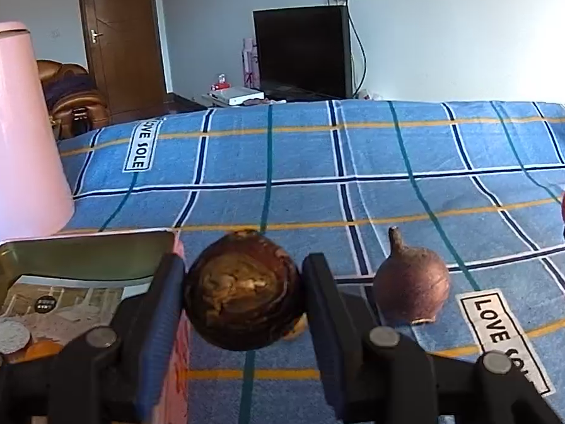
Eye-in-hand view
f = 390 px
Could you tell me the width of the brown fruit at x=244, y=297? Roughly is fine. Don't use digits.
four centimetres
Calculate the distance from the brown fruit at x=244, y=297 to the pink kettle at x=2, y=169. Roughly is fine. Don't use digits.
thirty-one centimetres
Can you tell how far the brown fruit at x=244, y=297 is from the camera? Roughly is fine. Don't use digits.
eleven centimetres
